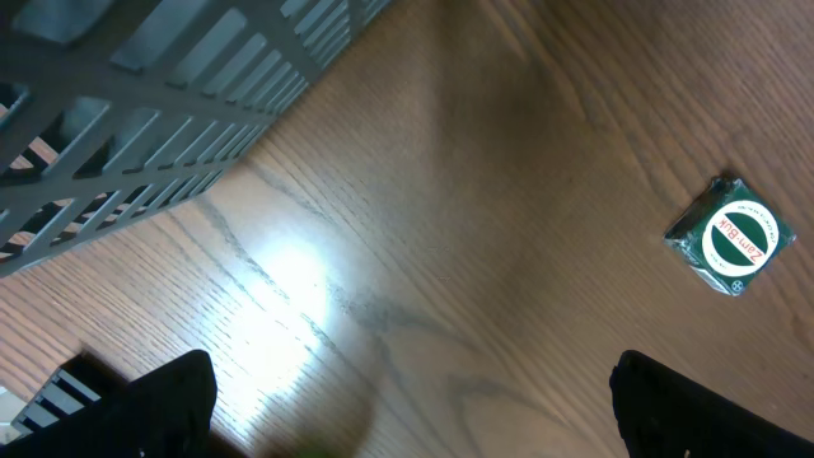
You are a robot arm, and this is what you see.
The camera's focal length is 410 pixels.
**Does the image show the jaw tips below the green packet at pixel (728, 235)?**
Yep.

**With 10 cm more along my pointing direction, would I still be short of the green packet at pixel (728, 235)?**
Yep

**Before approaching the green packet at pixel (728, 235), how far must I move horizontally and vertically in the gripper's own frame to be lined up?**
It's 23.4 cm to the right and 6.4 cm down in the gripper's frame.

